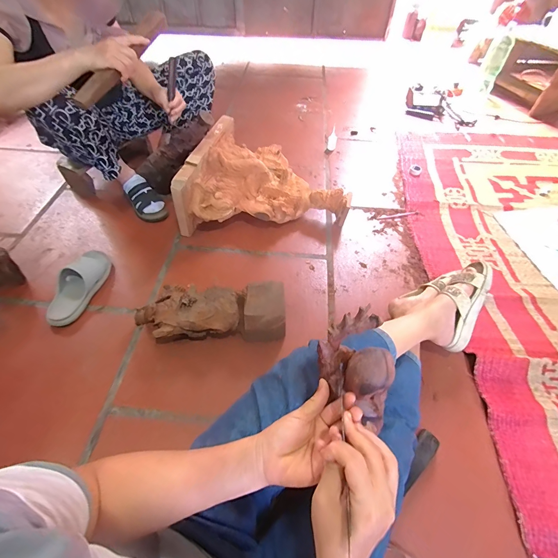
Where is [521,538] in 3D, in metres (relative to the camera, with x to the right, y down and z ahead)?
(0.443, 0.473, 0.547)

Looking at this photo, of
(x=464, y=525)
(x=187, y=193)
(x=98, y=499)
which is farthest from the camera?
(x=187, y=193)

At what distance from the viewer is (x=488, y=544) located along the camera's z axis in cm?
55.5

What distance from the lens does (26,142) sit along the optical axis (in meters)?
1.331

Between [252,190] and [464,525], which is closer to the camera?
[464,525]

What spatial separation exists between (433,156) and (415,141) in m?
0.135

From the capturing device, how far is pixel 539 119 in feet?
5.037

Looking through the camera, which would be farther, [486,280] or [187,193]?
[187,193]

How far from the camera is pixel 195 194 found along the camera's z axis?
3.014 ft

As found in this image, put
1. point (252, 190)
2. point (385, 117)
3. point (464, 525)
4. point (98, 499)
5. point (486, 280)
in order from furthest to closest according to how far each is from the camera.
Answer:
1. point (385, 117)
2. point (252, 190)
3. point (486, 280)
4. point (464, 525)
5. point (98, 499)

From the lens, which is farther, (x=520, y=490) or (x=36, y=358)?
(x=36, y=358)

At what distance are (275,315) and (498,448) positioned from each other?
1.804 ft

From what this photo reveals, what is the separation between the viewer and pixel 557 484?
59.9 cm

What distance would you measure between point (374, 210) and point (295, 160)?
413 mm

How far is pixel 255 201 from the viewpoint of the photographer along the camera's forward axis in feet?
3.221

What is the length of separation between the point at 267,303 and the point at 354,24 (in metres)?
2.084

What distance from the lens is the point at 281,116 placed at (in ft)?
5.076

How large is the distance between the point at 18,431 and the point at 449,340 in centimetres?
97.1

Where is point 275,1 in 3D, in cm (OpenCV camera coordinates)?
(-2.1, -171.4, 185.3)

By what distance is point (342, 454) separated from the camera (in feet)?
0.905

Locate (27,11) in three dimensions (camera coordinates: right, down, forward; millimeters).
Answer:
(-611, -648, 728)

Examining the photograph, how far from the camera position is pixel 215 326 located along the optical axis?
725 millimetres

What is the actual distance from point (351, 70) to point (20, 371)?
2230 mm
